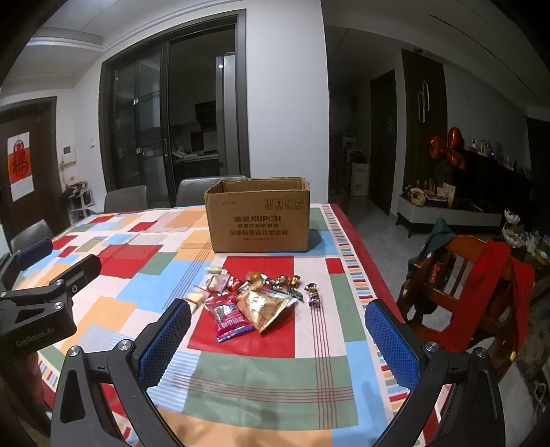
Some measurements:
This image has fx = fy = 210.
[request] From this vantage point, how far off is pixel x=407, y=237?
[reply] Approximately 2111 millimeters.
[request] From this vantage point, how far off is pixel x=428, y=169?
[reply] Approximately 2056 millimeters.
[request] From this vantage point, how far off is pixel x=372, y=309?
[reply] Approximately 99 millimeters.
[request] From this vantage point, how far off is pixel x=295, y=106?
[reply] Approximately 1322 millimeters.
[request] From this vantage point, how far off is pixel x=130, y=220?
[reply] Approximately 774 millimeters.
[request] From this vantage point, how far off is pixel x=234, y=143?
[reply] Approximately 1582 millimeters.
